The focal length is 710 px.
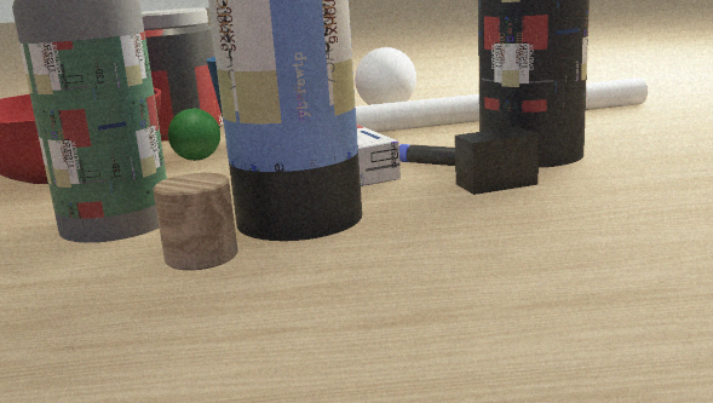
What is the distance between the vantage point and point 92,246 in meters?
0.407

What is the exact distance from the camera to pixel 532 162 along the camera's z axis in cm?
45.8

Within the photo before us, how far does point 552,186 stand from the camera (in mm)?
457

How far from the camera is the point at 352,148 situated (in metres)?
0.402

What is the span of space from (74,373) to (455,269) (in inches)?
6.87

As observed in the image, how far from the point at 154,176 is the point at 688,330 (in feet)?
0.973

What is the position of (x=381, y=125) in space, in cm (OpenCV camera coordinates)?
(2.3, -6.8, 63.6)

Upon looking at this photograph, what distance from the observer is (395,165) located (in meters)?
0.493

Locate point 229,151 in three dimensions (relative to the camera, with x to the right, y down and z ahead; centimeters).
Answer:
(-7.2, -2.8, 40.1)

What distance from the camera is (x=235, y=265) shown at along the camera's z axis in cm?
36.5

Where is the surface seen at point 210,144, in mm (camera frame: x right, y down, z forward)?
(-119, -46, 576)

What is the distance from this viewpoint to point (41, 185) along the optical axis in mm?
546

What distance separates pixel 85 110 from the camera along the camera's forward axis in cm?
39.0

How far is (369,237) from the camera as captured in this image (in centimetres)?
39.1

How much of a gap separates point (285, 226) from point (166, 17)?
0.335 m

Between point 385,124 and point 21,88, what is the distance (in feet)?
2.555

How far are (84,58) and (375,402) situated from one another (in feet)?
0.835
